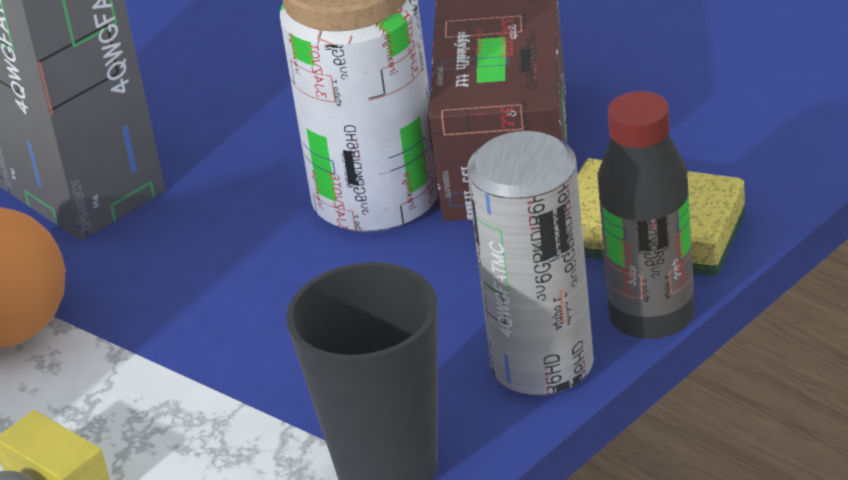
1. please estimate depth for the bottle at (645, 221)
A: 6 ft
B: 10 ft
C: 4 ft
C
2. Work out how far the can at (531, 262) is from the camera's viewpoint.
A: 6 ft
B: 4 ft
C: 3 ft
D: 2 ft
B
3. Which one is more distant from the lens: the box at (491, 84) or the cup at (376, 388)?
A: the cup
B: the box
B
4. Find the distance between the surface at (455, 296) and the camera.
A: 4 ft
B: 2 ft
A
5. please estimate depth for the surface at (226, 221)
A: 10 ft
B: 5 ft
B
6. Range to the surface at (146, 121) in feet? No need to be exact.
5 ft.
7. Is the separation between the surface at (546, 436) and the camera under 9 ft?
A: No
B: Yes
B
